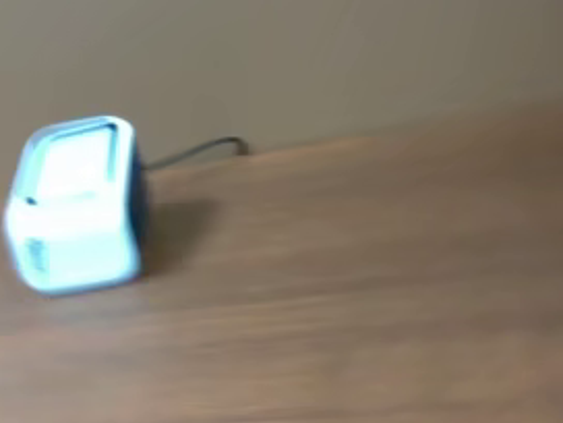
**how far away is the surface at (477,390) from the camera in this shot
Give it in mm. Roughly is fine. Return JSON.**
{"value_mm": 336}

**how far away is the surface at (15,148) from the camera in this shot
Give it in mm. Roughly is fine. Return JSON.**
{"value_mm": 663}

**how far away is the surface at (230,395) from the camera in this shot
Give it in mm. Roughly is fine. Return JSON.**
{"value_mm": 367}

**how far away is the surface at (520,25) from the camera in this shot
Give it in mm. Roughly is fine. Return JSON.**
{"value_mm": 571}

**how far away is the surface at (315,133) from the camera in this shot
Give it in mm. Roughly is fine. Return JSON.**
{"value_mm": 636}

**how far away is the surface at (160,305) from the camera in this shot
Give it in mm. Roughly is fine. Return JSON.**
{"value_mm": 457}

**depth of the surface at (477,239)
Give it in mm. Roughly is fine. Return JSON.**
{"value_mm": 447}

